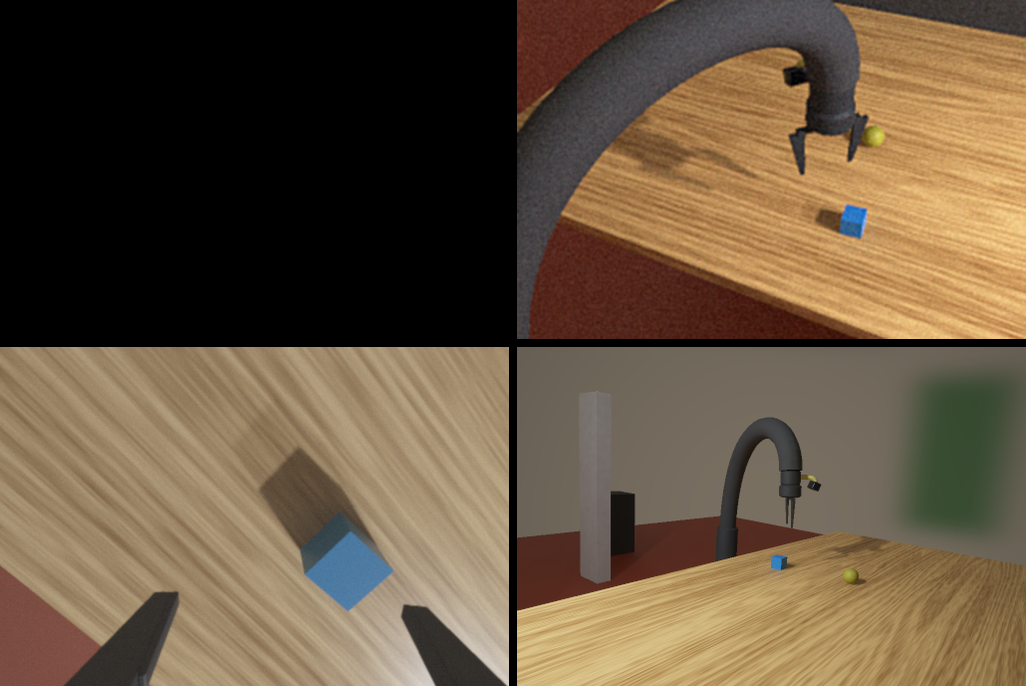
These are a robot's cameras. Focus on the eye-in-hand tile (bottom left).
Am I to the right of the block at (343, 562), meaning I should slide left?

no

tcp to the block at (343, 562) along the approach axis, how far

About 0.085 m along the axis.

